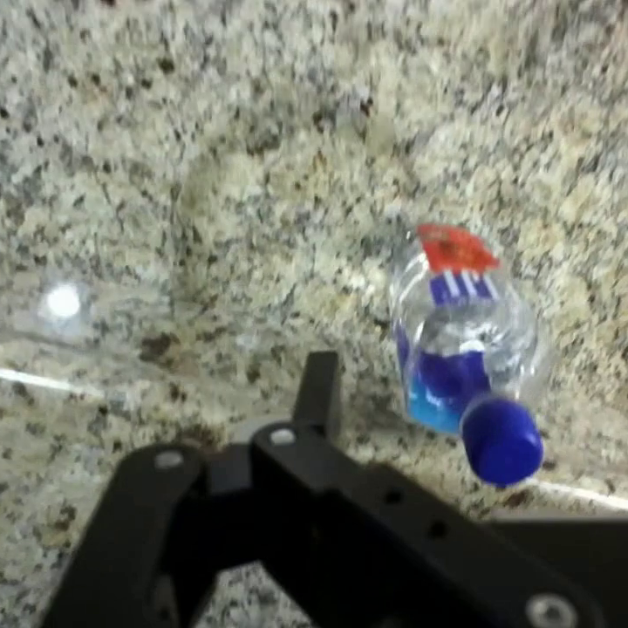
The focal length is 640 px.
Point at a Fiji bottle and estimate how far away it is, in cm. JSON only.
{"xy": [463, 349], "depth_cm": 29.1}
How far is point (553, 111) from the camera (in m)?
0.366
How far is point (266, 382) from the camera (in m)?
0.355
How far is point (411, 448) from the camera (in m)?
0.333
